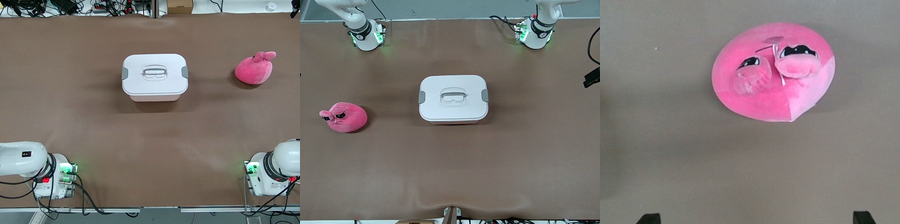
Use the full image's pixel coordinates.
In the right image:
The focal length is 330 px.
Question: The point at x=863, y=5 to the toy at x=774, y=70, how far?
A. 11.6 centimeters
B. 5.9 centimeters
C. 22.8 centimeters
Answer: C

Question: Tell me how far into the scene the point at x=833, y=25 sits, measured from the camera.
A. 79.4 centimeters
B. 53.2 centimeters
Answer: B

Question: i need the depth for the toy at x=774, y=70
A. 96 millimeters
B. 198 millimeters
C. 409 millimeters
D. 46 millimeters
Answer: C

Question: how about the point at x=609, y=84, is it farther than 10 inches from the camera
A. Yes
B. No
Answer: A

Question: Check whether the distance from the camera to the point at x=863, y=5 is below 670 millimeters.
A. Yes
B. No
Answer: A

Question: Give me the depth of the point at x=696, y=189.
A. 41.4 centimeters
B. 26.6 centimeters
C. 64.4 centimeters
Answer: C

